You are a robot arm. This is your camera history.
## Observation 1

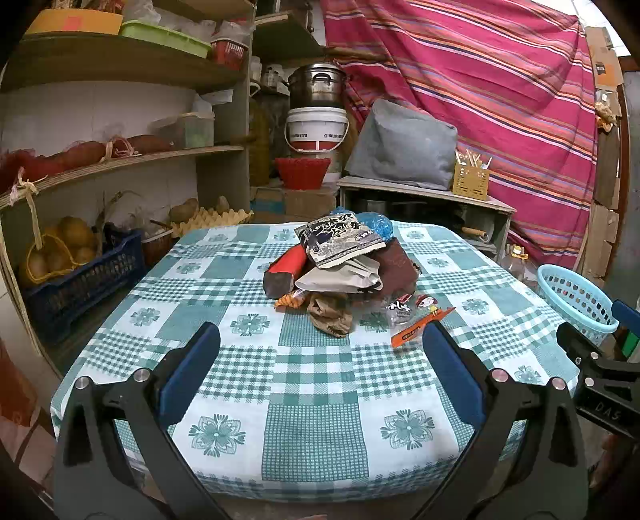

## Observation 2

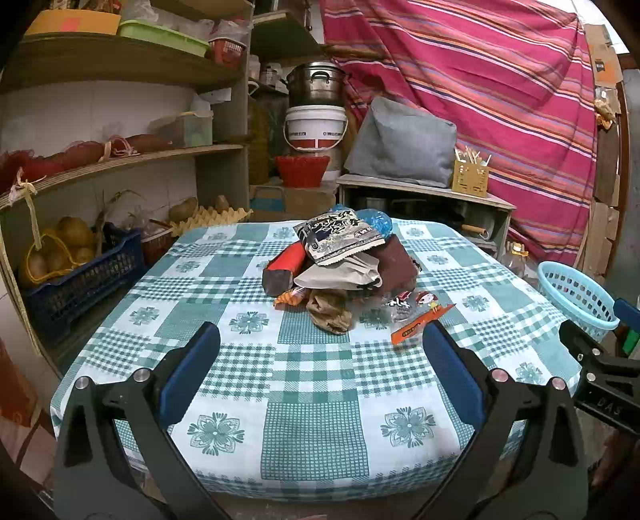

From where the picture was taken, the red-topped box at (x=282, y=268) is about 30.3 centimeters away.
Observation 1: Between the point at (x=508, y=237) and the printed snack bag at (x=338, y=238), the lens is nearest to the printed snack bag at (x=338, y=238).
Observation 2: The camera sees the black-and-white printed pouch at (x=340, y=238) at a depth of 30.9 centimeters.
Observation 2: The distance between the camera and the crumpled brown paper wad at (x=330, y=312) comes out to 27.6 centimeters.
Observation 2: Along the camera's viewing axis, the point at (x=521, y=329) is 24.6 centimeters out.
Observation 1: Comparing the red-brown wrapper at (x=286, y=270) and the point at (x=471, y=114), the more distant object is the point at (x=471, y=114).
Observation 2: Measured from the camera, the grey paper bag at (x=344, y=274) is 26.3 centimeters away.
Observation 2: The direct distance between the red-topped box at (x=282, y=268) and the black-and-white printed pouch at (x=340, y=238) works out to 8.1 centimeters.
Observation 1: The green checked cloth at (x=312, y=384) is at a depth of 20.9 centimeters.
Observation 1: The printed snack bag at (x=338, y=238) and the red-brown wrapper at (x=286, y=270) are 7.9 centimeters apart.
